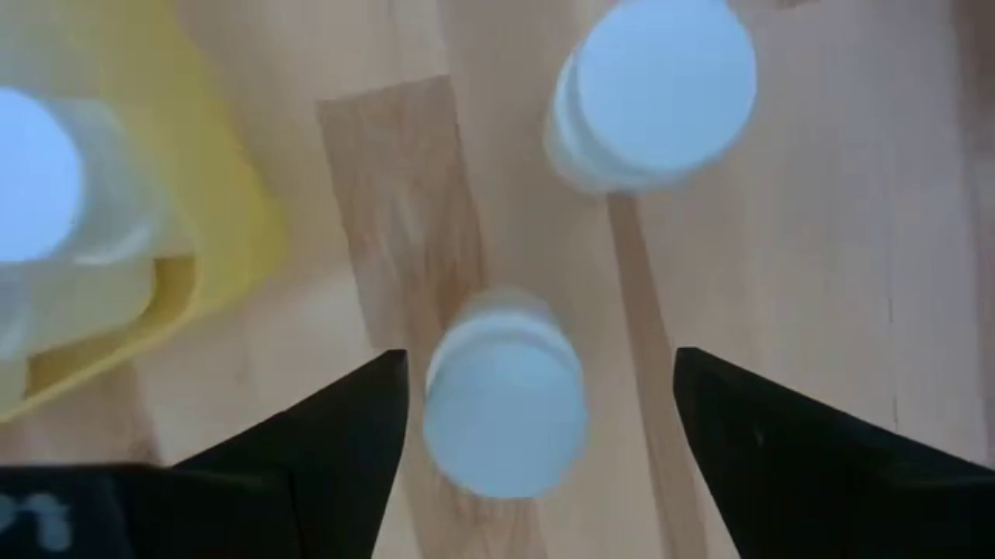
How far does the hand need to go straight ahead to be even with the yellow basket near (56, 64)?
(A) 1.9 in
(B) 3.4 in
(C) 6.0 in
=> (B)
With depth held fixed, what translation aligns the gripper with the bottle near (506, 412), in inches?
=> Left: 0.4 in; down: 0.4 in
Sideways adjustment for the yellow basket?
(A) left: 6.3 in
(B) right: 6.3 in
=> (A)
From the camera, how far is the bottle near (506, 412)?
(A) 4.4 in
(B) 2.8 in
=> (A)
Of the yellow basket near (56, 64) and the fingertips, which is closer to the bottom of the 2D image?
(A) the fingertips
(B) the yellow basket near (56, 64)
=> (A)
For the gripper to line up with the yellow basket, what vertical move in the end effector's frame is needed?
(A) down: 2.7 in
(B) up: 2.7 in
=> (B)
